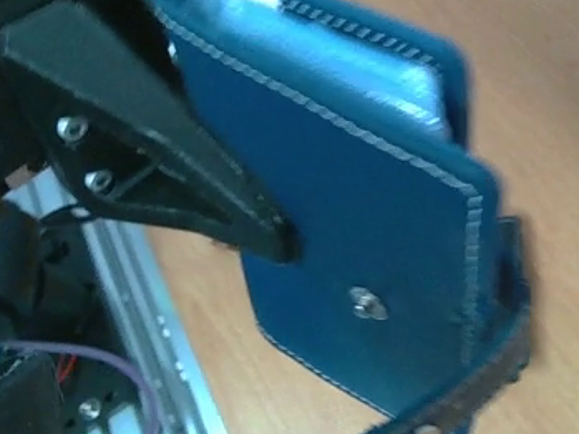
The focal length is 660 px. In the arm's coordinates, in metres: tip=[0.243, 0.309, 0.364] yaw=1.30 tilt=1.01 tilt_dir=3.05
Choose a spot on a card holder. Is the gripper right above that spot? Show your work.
Card holder: pixel (402, 300)
Spot straight below the gripper: (397, 418)
Gap right in the picture ≈ 0.002 m
Gap up in the picture ≈ 0.021 m
Picture right, in the arm's axes = (cos(yaw), sin(yaw)) = (cos(1.30), sin(1.30)) = (0.267, 0.964)
Picture up, in the arm's axes = (-sin(yaw), cos(yaw)) = (-0.964, 0.267)
Move = gap right * picture right + gap up * picture up = 0.002 * (0.267, 0.964) + 0.021 * (-0.964, 0.267) = (-0.020, 0.008) m
New position = tip + move = (0.243, 0.309) + (-0.020, 0.008) = (0.223, 0.317) m
Distance to move = sqrt((-0.020)^2 + 0.008^2) = 0.022 m
Lined up (within 0.02 m)? 0.022 >= 0.02, so no
